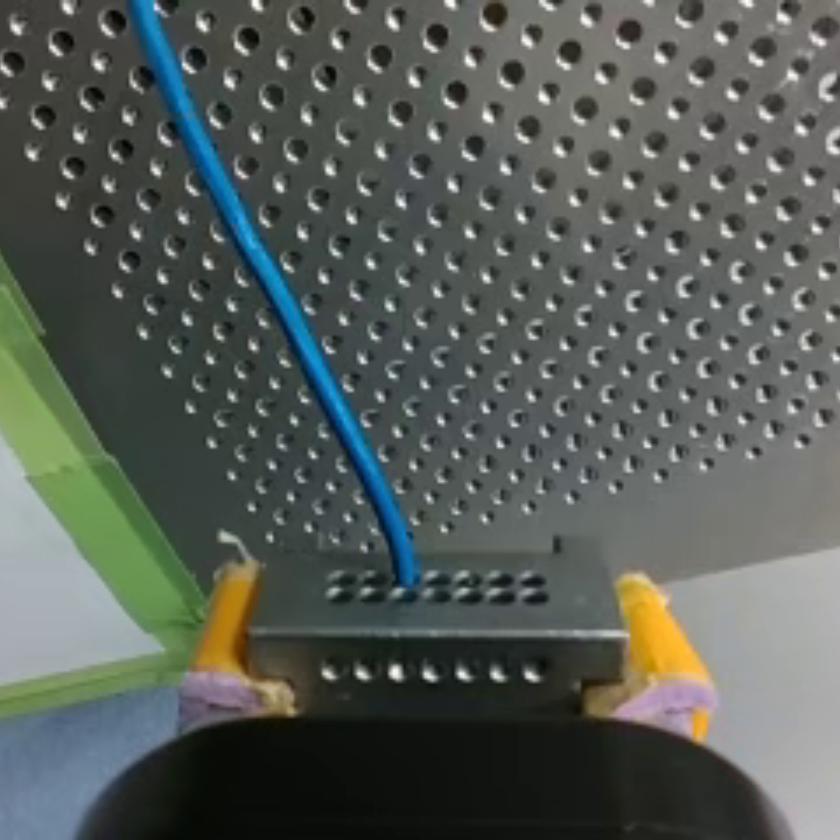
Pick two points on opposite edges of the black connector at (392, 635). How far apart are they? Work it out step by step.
True size ≈ 4.0 cm
Edge pixels: (249, 643), (620, 624)
Size in the image = sqrt((620 - 249)^2 + (643 - 624)^2) = 371 px
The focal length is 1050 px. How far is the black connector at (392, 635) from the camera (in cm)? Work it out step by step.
Depth = focal length * true size / size in the image = 1050 * 4.0 / 371 = 11.3 cm
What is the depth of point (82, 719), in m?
0.688
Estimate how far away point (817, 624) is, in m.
0.529
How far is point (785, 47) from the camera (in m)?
0.351
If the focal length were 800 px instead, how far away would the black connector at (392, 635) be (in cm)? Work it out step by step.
Depth = focal length * true size / size in the image = 800 * 4.0 / 371 = 8.6 cm
